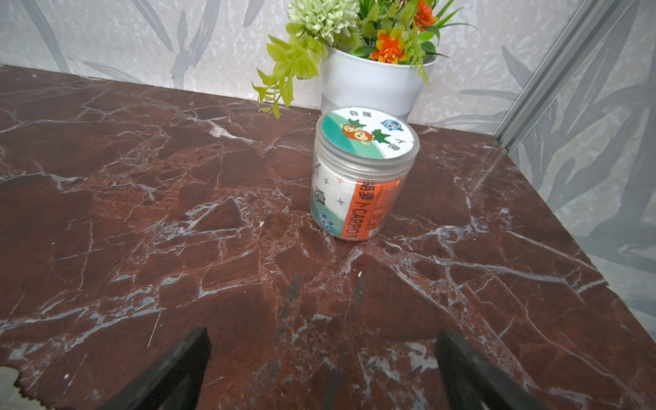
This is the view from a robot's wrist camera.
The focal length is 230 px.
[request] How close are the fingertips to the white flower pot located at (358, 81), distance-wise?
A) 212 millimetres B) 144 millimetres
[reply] A
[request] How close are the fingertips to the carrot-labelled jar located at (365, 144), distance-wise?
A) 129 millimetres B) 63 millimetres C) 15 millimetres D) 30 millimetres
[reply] A
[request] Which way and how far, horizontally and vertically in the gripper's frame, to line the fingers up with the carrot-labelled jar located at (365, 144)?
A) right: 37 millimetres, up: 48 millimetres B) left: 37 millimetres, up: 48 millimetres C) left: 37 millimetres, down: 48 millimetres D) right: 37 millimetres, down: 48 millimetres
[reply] A
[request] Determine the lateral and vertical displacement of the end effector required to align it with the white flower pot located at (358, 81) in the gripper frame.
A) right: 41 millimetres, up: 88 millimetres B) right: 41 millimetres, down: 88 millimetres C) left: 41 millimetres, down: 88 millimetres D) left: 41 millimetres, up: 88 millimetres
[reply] A
